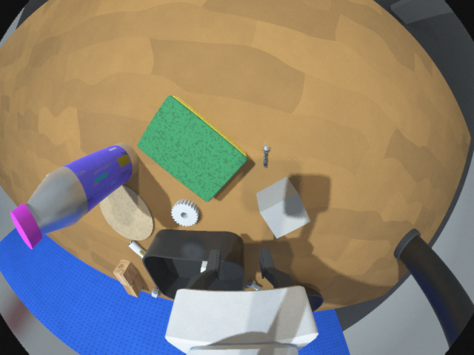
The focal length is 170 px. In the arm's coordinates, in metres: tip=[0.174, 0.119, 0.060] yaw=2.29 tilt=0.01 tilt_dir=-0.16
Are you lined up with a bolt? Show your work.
Bolt: pixel (265, 155)
Spot straight below the gripper: (239, 213)
Error right in the picture ~ 0.028 m
Error up in the picture ~ 0.075 m
Picture right, in the arm's axes = (cos(yaw), sin(yaw)) = (cos(2.29), sin(2.29)) = (-0.659, 0.752)
Picture up, in the arm's axes = (-sin(yaw), cos(yaw)) = (-0.752, -0.659)
Move = error right * picture right + error up * picture up = 0.028 * (-0.659, 0.752) + 0.075 * (-0.752, -0.659) = (-0.075, -0.028) m
Target = tip + move = (0.174, 0.119) + (-0.075, -0.028) = (0.099, 0.091) m
Distance to move = sqrt((-0.075)**2 + (-0.028)**2) = 0.080 m
Lined up (within 0.02 m)? 0.080 >= 0.02, so no
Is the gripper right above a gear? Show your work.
Gear: pixel (187, 208)
Spot straight below the gripper: (239, 213)
Error right in the picture ~ -0.062 m
Error up in the picture ~ 0.014 m
Picture right, in the arm's axes = (cos(yaw), sin(yaw)) = (cos(2.29), sin(2.29)) = (-0.659, 0.752)
Picture up, in the arm's axes = (-sin(yaw), cos(yaw)) = (-0.752, -0.659)
Move = error right * picture right + error up * picture up = -0.062 * (-0.659, 0.752) + 0.014 * (-0.752, -0.659) = (0.030, -0.056) m
Target = tip + move = (0.174, 0.119) + (0.030, -0.056) = (0.204, 0.063) m
Distance to move = sqrt(0.030**2 + (-0.056)**2) = 0.064 m
Lined up (within 0.02 m)? 0.064 >= 0.02, so no
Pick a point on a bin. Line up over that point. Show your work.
Bin: pixel (196, 250)
Spot straight below the gripper: (239, 213)
Error right in the picture ~ -0.053 m
Error up in the picture ~ -0.028 m
Picture right, in the arm's axes = (cos(yaw), sin(yaw)) = (cos(2.29), sin(2.29)) = (-0.659, 0.752)
Picture up, in the arm's axes = (-sin(yaw), cos(yaw)) = (-0.752, -0.659)
Move = error right * picture right + error up * picture up = -0.053 * (-0.659, 0.752) + (-0.028) * (-0.752, -0.659) = (0.056, -0.021) m
Target = tip + move = (0.174, 0.119) + (0.056, -0.021) = (0.230, 0.098) m
Distance to move = sqrt(0.056**2 + (-0.021)**2) = 0.060 m
Lined up before moving (within 0.02 m)? 0.060 >= 0.02, so no
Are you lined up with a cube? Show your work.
Cube: pixel (282, 208)
Spot straight below the gripper: (239, 213)
Error right in the picture ~ 0.042 m
Error up in the picture ~ 0.033 m
Picture right, in the arm's axes = (cos(yaw), sin(yaw)) = (cos(2.29), sin(2.29)) = (-0.659, 0.752)
Picture up, in the arm's axes = (-sin(yaw), cos(yaw)) = (-0.752, -0.659)
Move = error right * picture right + error up * picture up = 0.042 * (-0.659, 0.752) + 0.033 * (-0.752, -0.659) = (-0.052, 0.010) m
Target = tip + move = (0.174, 0.119) + (-0.052, 0.010) = (0.122, 0.129) m
Distance to move = sqrt((-0.052)**2 + 0.010**2) = 0.053 m
Lined up (within 0.02 m)? 0.053 >= 0.02, so no
